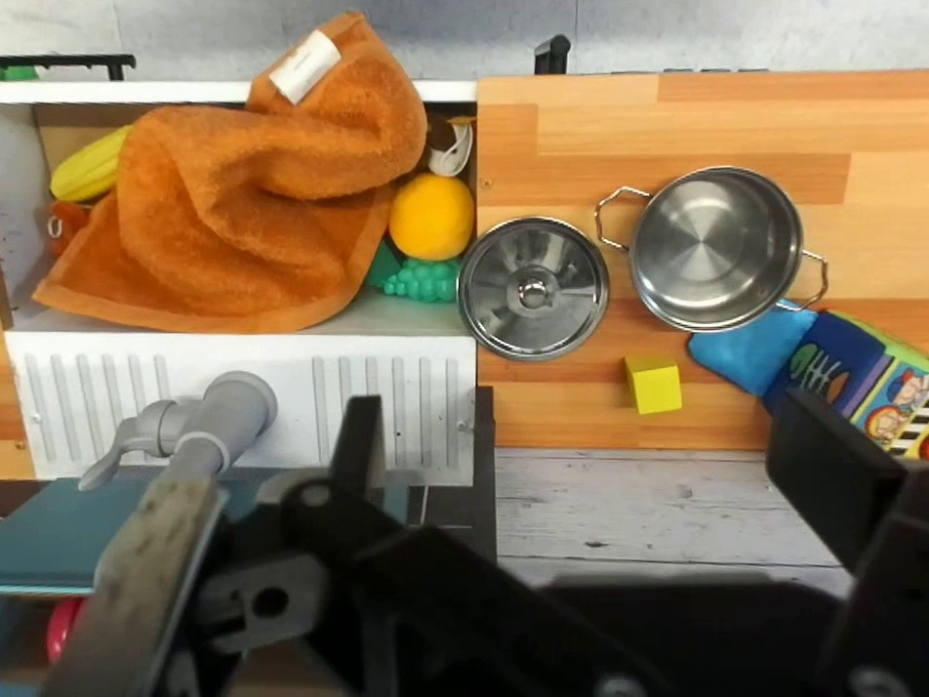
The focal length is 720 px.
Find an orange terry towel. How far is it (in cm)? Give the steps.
Pixel: (227, 241)
Opposite edges: (136, 121), (371, 259)
Size in the image = √((371 - 136)² + (259 - 121)²) = 273 px
Actual size ≈ 17.1 cm
Depth = focal length × actual size / size in the image = 720 × 17.1 / 273 = 45.1 cm
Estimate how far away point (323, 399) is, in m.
0.482
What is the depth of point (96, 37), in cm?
98.5
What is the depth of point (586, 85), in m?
0.424
